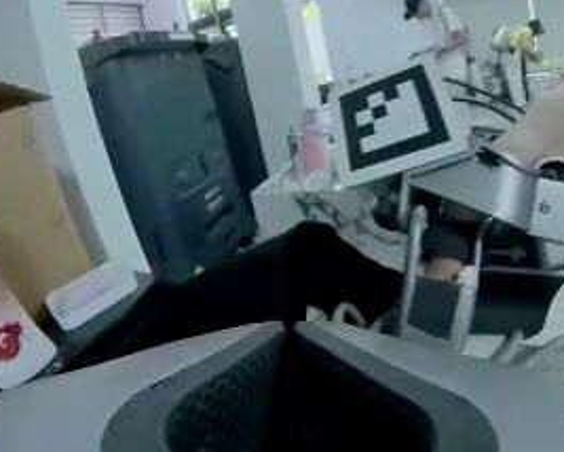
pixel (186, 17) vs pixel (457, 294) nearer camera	pixel (457, 294)
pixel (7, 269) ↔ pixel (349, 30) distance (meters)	4.842
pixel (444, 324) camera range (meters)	0.132
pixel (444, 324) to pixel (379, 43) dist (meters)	4.859
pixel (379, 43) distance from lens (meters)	3.985
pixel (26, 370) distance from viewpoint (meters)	0.291
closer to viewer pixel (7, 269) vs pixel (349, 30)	pixel (7, 269)
